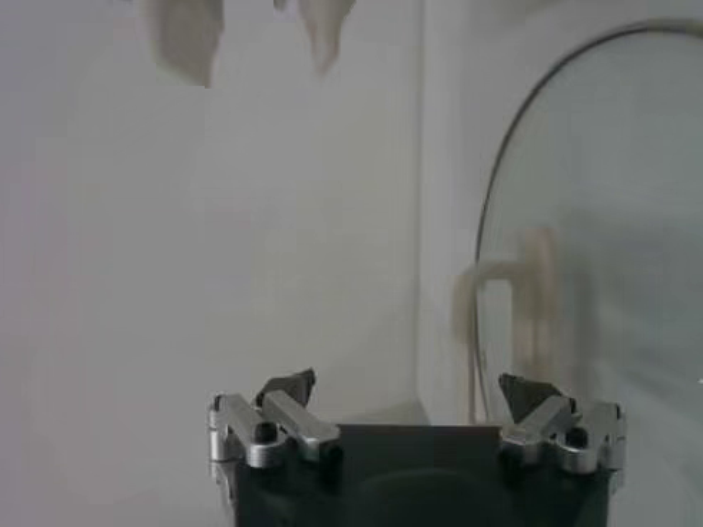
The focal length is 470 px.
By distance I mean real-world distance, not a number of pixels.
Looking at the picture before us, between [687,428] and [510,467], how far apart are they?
0.08 metres

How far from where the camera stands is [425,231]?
1.692 ft

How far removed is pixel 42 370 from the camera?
1.851 ft

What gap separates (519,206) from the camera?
294 mm

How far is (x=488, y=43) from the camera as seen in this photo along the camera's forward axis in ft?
1.06

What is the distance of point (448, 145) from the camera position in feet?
1.39

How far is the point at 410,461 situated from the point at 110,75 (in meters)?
0.49

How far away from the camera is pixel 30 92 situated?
0.48 m

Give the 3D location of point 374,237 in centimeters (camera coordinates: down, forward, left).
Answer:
(-3.1, 55.6, -2.8)

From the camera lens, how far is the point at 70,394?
57.7 centimetres

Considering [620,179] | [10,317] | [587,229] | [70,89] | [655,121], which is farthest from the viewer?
[10,317]

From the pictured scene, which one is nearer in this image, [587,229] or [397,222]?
[587,229]

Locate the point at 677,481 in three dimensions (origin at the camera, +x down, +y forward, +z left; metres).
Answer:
(0.086, 0.174, -0.129)

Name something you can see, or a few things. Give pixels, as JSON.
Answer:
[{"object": "pale handle", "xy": [520, 294]}]

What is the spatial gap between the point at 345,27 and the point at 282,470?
0.46m

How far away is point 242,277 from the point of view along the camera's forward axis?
0.56m

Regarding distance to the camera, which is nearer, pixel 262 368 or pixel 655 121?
pixel 655 121

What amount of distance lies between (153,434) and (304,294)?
261 millimetres
